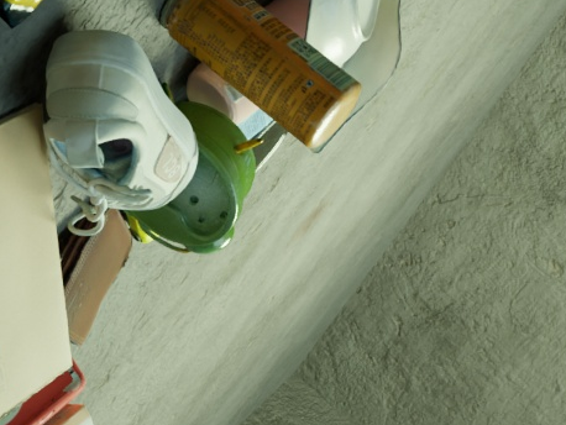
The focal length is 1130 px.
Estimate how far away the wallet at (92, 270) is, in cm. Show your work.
Endpoints: (127, 223), (69, 335)
Physical size ≈ 11.1 cm
Size in pixels = √((127 − 69)² + (335 − 223)²) = 126 px
Distance from the camera = focal length × physical size ÷ size in pixels = 1130 × 11.1 ÷ 126 = 99.5 cm
